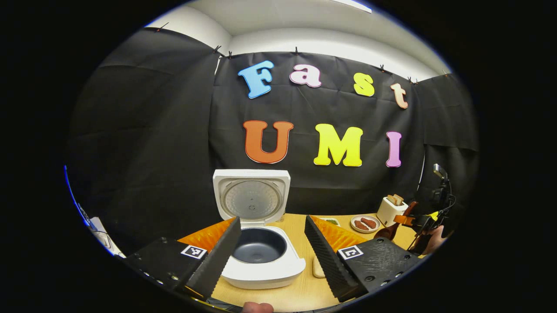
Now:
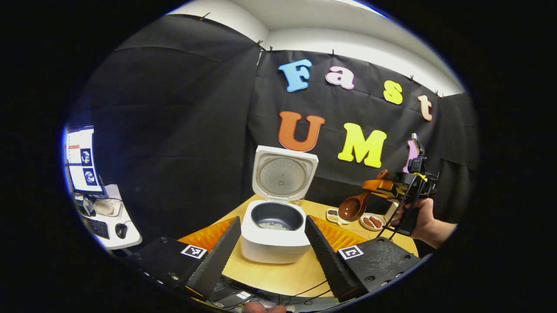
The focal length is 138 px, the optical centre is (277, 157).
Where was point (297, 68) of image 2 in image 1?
[258, 71]
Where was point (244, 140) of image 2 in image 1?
[208, 158]
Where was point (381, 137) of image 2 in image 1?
[357, 133]
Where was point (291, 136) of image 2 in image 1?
[259, 147]
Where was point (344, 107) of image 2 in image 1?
[313, 107]
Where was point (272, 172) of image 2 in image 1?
[238, 198]
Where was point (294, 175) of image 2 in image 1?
[265, 197]
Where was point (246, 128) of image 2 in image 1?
[209, 145]
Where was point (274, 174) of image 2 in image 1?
[242, 200]
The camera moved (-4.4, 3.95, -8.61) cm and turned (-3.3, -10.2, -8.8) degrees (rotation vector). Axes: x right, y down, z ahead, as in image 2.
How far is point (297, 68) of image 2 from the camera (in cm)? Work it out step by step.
In image 1: (258, 71)
Lens distortion: too large to triangulate
Depth by eye ~ 84.9 cm
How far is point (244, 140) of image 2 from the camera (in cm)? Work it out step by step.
In image 1: (208, 158)
Lens distortion: too large to triangulate
Depth by eye ~ 98.3 cm
